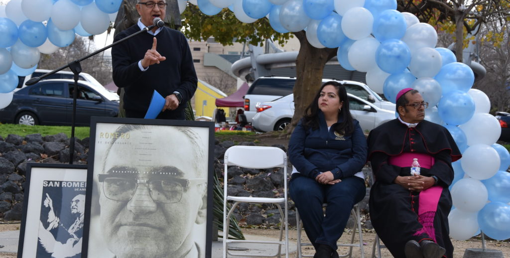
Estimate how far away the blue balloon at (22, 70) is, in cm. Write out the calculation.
Endpoints: (10, 67), (35, 69)
Actual span ≈ 25.5 cm
Span in the image = √((35 - 10)² + (69 - 67)²) = 25 px
Focal length ≈ 590 px
Distance = focal length · actual span / span in the image = 590 · 25.5 / 25 = 601.8 cm
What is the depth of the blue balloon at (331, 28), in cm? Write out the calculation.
Endpoints: (333, 12), (333, 48)
Actual span ≈ 32.8 cm
Span in the image = 48 - 12 = 36 px
Distance = focal length · actual span / span in the image = 590 · 32.8 / 36 = 537.6 cm
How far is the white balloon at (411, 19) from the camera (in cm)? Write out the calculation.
Endpoints: (403, 12), (409, 27)
Actual span ≈ 14.9 cm
Span in the image = √((409 - 403)² + (27 - 12)²) = 16 px
Distance = focal length · actual span / span in the image = 590 · 14.9 / 16 = 549.4 cm
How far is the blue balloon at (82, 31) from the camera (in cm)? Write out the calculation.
Endpoints: (78, 23), (90, 35)
Actual span ≈ 18.0 cm
Span in the image = √((90 - 78)² + (35 - 23)²) = 17 px
Distance = focal length · actual span / span in the image = 590 · 18.0 / 17 = 624.7 cm
